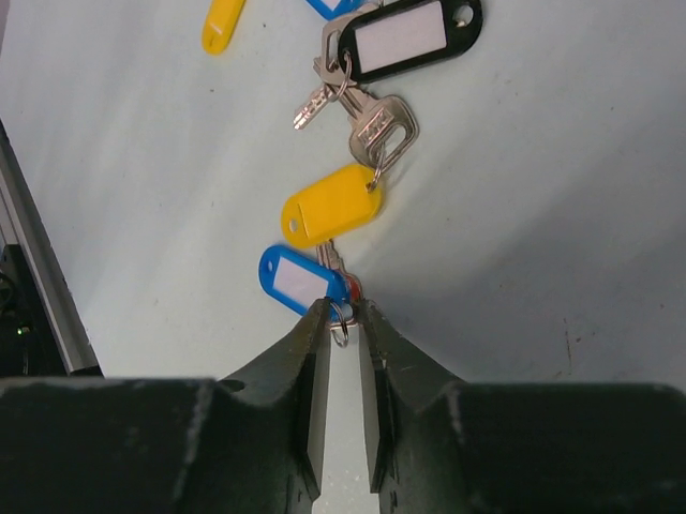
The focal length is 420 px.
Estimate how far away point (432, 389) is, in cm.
7.2
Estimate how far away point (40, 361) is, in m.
0.336
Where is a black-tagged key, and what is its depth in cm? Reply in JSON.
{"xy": [402, 38], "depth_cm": 13.5}
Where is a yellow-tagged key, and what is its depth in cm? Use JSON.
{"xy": [332, 207], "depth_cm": 15.6}
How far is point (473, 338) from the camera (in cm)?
13.2
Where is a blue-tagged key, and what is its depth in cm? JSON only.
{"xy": [300, 282], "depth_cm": 17.0}
